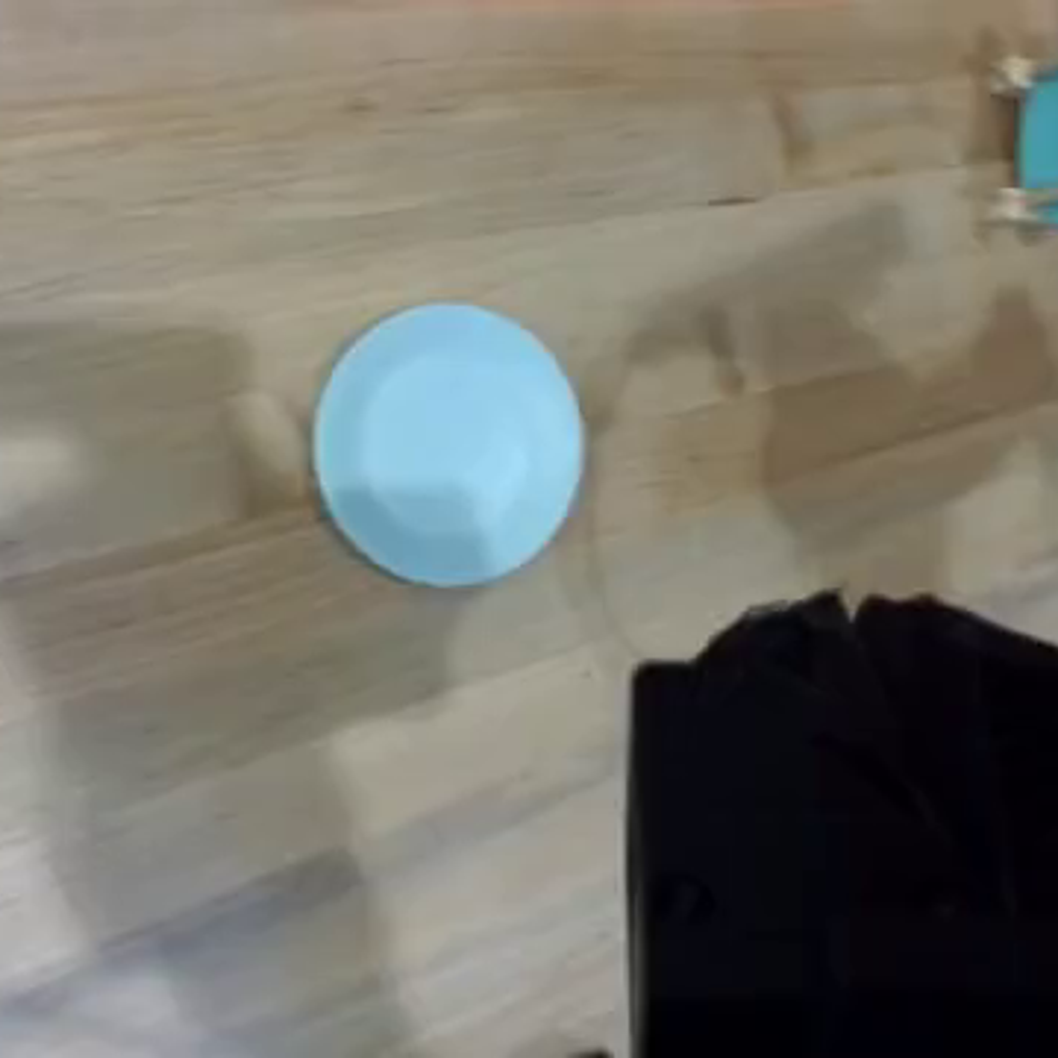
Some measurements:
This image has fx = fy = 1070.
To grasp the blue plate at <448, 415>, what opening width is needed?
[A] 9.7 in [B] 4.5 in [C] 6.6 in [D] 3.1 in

[B] 4.5 in

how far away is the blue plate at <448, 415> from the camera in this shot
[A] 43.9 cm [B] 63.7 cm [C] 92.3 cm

[A] 43.9 cm

